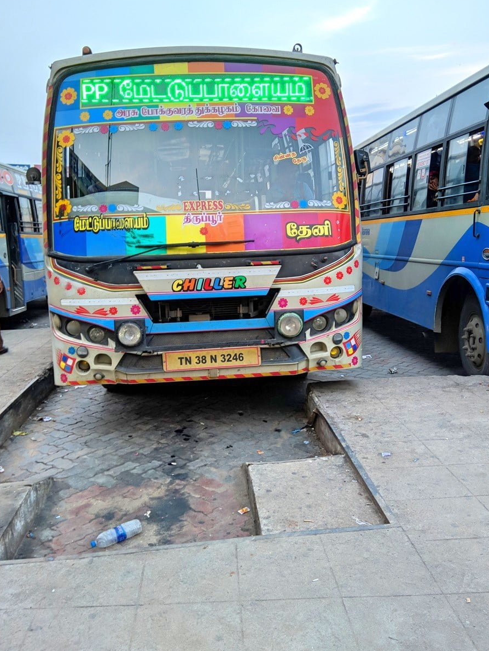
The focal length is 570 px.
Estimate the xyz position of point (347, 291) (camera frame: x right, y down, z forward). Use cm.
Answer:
(94, -31, 520)

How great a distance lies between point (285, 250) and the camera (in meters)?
4.93

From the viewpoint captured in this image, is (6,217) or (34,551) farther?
(6,217)

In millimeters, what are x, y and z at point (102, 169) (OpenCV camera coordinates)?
(-1212, -1333, 4847)

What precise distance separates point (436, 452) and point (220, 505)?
5.32ft

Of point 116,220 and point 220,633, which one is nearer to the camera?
point 220,633

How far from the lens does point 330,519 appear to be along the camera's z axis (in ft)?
11.2

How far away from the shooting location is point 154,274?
477 cm

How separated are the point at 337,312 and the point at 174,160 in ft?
6.48

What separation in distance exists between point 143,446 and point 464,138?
5.01 meters

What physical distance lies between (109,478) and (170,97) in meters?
3.28

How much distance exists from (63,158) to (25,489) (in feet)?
9.02

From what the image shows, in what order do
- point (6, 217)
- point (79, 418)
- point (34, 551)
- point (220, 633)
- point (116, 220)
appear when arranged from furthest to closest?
point (6, 217), point (79, 418), point (116, 220), point (34, 551), point (220, 633)

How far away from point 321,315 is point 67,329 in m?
2.27

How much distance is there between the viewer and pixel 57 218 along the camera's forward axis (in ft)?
16.0

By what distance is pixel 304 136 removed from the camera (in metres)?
5.06

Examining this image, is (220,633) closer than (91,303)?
Yes

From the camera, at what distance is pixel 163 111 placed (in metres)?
4.92

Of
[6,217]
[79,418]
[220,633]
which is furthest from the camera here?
[6,217]

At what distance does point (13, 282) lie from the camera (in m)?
12.3

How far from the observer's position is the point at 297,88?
5.10 m

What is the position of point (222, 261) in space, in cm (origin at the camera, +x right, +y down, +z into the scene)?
(-18, -55, 484)

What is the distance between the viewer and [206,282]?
15.8ft
